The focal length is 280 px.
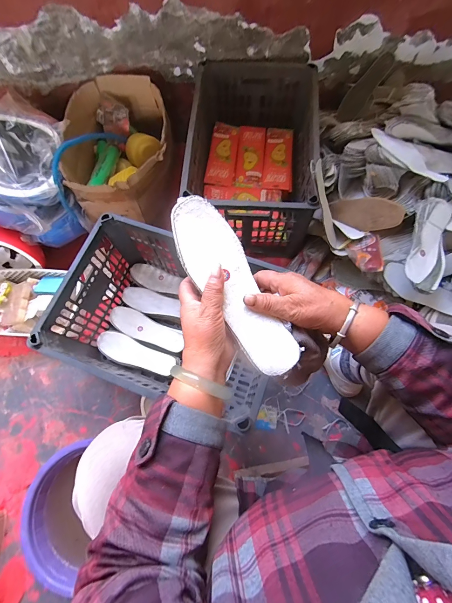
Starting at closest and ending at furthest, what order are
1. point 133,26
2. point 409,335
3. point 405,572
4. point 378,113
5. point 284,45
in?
point 405,572, point 409,335, point 133,26, point 284,45, point 378,113

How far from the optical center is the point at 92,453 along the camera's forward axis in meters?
0.35

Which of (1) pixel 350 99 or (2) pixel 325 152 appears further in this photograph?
(1) pixel 350 99

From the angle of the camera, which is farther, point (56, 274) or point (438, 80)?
point (438, 80)

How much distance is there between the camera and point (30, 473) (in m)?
0.76

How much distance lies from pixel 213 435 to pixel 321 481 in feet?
0.38

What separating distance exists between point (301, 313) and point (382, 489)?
6.81 inches

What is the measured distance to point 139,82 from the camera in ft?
2.73

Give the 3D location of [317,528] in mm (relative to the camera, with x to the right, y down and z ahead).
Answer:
(72, 180, 225)

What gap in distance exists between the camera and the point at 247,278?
1.141ft

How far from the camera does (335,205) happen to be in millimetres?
780

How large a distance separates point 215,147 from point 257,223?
38.9 cm

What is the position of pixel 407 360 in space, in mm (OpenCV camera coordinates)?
(188, 61, 294)

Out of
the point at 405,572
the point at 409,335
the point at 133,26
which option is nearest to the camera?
the point at 405,572

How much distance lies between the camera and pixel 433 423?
308 mm

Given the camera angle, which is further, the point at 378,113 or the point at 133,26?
the point at 378,113

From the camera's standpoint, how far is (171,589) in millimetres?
227

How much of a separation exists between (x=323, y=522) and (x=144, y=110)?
109.6 centimetres

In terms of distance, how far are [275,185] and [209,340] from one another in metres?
0.77

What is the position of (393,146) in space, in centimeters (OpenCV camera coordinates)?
(41.2, -38.3, 70.2)

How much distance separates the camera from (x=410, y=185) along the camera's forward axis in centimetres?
73.6

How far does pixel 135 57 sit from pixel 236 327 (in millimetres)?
920

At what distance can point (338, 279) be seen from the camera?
0.80 meters
